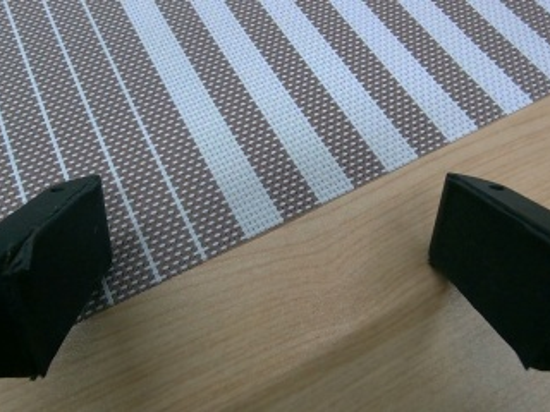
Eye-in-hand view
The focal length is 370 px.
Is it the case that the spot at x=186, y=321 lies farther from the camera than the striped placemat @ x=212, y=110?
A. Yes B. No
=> B
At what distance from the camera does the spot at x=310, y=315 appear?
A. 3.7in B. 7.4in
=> A
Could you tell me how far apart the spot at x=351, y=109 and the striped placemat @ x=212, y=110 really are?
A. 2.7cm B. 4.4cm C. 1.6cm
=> B
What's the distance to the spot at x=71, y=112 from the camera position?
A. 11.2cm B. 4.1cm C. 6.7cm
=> A
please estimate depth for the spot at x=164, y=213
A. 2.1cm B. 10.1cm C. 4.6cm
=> B
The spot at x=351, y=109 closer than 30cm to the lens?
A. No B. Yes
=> B
